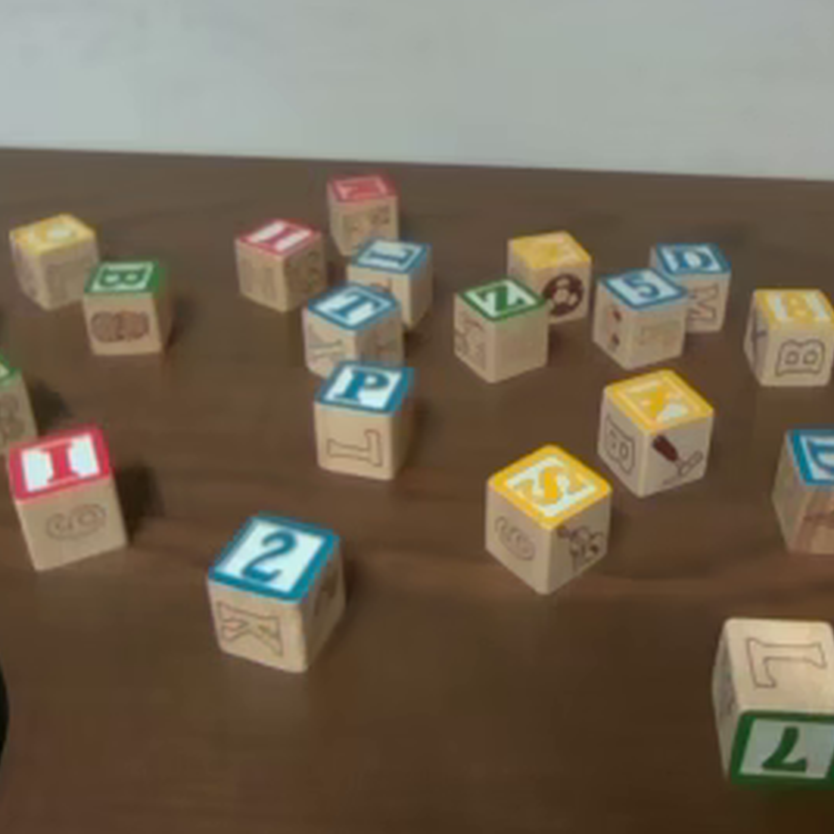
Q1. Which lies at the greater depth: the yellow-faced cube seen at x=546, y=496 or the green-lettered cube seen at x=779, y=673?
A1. the yellow-faced cube

